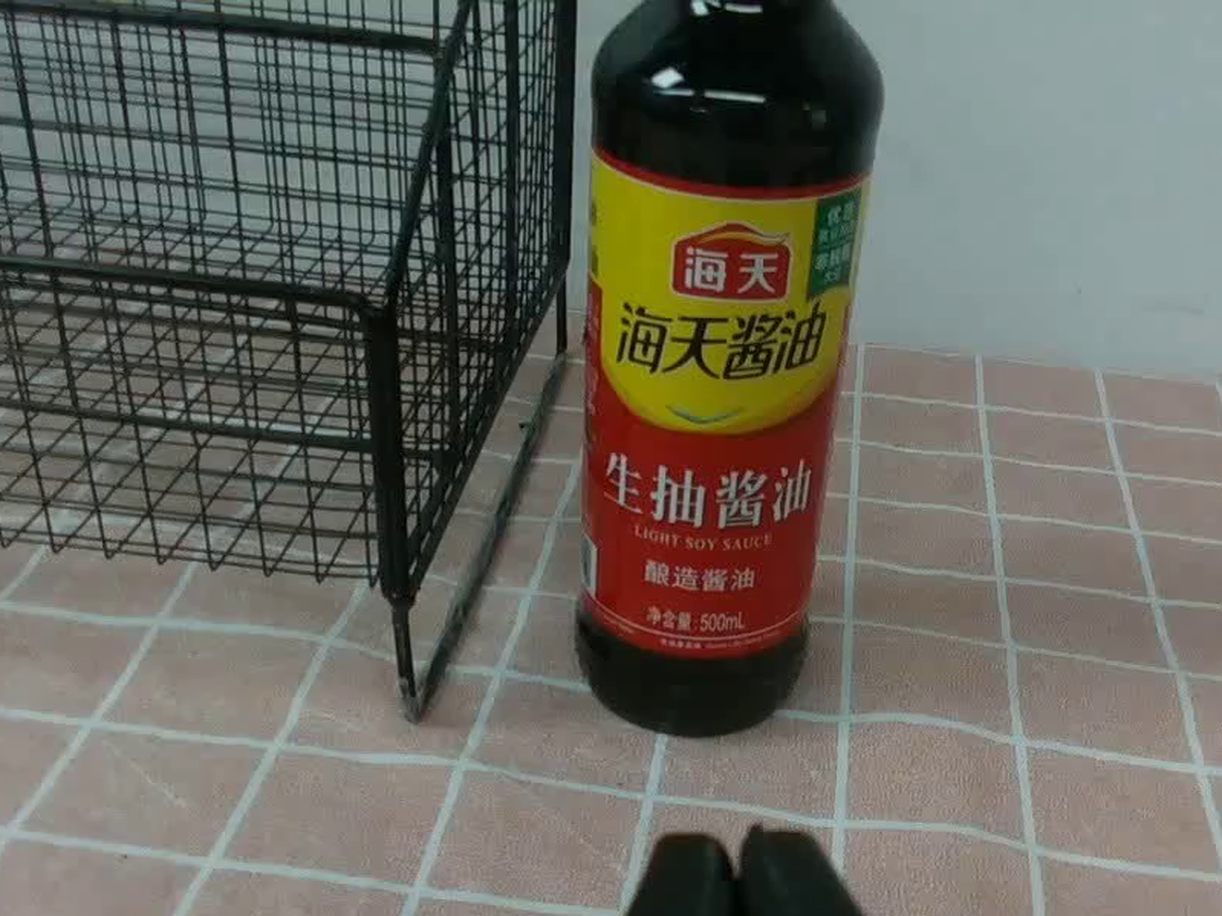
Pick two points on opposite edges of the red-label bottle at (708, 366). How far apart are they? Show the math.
Actual span ≈ 6.0 cm
Edges: (586, 363), (838, 371)
Span in pixels = √((838 - 586)² + (371 - 363)²) = 252 px
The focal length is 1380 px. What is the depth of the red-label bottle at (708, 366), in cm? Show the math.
Depth = focal length · actual span / span in pixels = 1380 · 6.0 / 252 = 32.9 cm
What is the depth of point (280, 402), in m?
0.531
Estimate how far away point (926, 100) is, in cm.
53.5
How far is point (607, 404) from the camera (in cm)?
33.5
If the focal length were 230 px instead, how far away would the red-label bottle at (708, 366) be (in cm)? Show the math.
Depth = focal length · actual span / span in pixels = 230 · 6.0 / 252 = 5.5 cm
